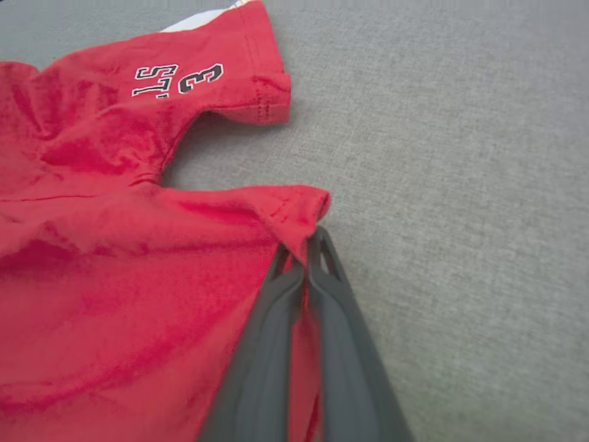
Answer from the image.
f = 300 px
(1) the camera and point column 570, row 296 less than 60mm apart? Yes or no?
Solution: no
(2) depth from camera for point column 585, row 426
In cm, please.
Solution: 8.9cm
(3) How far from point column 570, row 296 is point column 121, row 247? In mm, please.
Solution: 184mm
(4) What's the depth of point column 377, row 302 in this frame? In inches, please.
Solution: 4.6in
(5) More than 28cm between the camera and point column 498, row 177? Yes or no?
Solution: no
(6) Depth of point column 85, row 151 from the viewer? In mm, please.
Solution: 166mm
